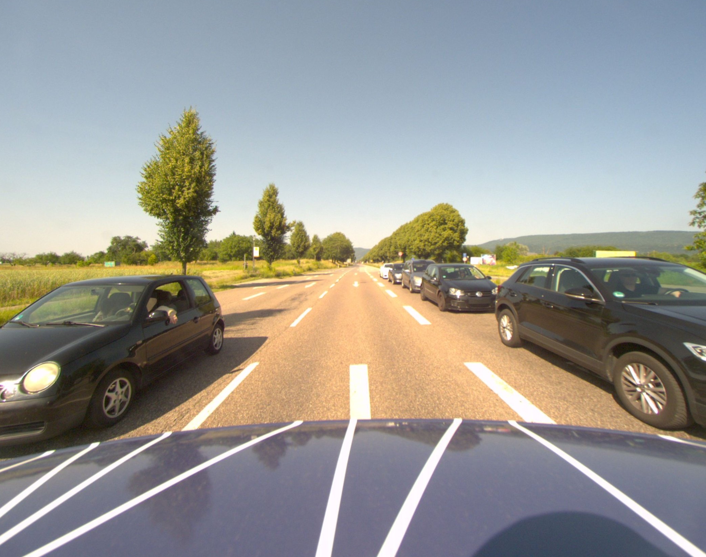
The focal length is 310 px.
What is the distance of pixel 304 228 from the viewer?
59177 millimetres

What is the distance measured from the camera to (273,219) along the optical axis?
36.4 metres

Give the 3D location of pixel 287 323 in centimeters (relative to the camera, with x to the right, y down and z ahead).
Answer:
(-179, 124, 861)

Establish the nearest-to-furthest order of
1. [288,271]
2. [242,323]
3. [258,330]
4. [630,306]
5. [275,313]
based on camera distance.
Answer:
1. [630,306]
2. [258,330]
3. [242,323]
4. [275,313]
5. [288,271]

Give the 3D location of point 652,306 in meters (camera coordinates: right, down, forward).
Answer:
(4.03, 0.37, 4.16)

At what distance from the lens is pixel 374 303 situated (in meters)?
12.2

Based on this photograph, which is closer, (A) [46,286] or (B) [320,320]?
(B) [320,320]

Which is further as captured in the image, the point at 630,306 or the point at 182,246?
the point at 182,246

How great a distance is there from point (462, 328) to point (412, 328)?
1213 millimetres

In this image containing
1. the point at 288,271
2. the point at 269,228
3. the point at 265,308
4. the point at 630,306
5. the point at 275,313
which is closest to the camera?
the point at 630,306

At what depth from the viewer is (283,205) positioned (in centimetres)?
3863

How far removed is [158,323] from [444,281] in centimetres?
793

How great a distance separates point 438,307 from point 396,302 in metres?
3.10

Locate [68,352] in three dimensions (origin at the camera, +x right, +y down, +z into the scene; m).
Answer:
(-2.72, 0.70, 3.00)

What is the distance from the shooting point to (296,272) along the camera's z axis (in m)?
44.7

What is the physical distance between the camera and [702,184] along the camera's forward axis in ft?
82.2

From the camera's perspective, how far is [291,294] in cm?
1629

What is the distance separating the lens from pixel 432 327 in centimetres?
774

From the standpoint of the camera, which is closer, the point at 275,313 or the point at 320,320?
the point at 320,320

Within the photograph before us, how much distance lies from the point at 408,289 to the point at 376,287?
12.3 feet

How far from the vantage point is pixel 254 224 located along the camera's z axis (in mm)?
36179

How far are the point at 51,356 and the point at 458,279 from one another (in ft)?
34.0

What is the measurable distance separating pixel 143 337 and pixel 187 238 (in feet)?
55.8
